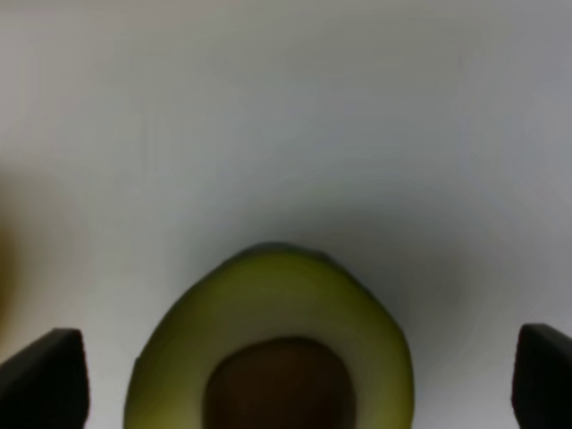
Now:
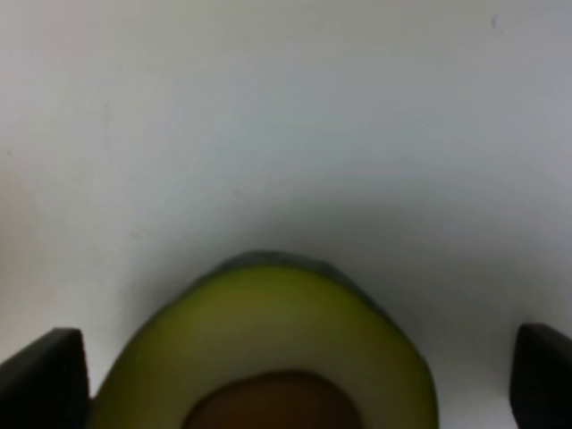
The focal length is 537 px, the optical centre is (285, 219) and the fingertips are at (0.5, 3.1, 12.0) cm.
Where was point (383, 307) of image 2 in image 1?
[368, 287]
